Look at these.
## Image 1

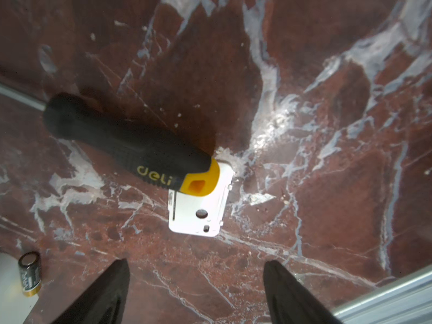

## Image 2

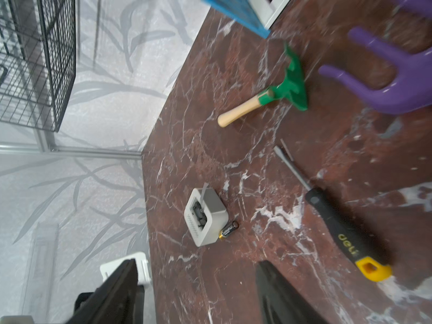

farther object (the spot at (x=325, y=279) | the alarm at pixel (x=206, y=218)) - the alarm at pixel (x=206, y=218)
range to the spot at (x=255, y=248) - 0.30 m
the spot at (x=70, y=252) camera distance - 0.62 m
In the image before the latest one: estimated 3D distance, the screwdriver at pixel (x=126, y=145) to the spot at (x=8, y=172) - 0.10 m
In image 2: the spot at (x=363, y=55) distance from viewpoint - 0.20 m
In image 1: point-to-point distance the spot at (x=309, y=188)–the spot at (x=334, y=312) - 0.16 m
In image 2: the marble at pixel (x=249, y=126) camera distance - 0.32 m
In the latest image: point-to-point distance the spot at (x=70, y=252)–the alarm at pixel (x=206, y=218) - 0.62 m
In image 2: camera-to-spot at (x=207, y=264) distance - 0.40 m
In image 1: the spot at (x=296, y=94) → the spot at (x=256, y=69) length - 0.02 m
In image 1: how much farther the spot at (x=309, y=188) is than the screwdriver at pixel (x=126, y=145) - 0.04 m
